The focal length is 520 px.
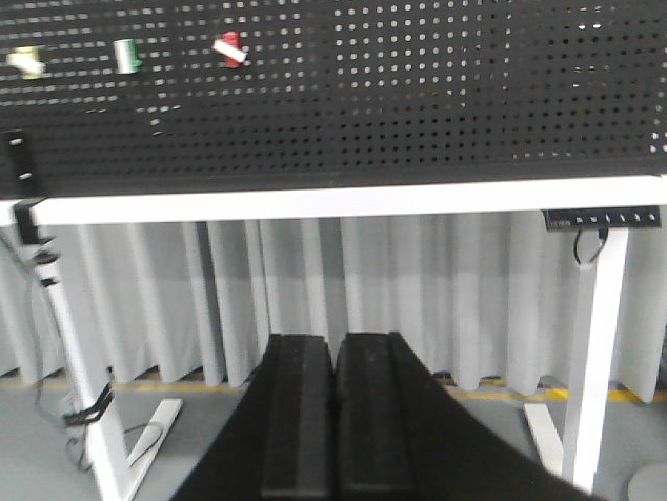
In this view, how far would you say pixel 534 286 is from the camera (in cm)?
139.4

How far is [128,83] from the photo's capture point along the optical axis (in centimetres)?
63.4

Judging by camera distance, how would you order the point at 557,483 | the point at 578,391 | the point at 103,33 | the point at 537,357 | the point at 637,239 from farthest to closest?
the point at 537,357 → the point at 637,239 → the point at 578,391 → the point at 103,33 → the point at 557,483

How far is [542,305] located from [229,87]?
111.9cm

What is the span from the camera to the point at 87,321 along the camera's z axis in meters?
1.108

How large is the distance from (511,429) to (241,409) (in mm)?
1512

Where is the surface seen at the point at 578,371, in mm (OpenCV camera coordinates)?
(473, 233, 1024)

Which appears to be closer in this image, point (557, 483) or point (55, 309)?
point (557, 483)

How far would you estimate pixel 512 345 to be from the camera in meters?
1.492

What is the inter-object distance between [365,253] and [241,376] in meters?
0.561

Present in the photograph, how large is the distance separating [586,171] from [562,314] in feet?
3.070

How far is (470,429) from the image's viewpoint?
0.261 ft

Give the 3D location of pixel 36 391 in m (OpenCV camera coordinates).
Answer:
(-0.960, 0.454, 1.711)

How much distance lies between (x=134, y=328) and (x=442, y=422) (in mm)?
1713

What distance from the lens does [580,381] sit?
1.023 meters

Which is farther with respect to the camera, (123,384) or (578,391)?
(123,384)

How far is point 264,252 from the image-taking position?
142.4 cm

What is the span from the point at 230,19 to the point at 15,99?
0.299 metres

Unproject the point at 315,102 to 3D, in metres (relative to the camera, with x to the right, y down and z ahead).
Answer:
(-0.023, -0.179, 0.625)

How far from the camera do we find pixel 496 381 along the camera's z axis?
62.07 inches

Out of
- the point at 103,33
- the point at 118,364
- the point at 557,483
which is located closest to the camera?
the point at 557,483

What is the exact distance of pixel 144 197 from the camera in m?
0.690

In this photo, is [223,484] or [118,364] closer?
[223,484]
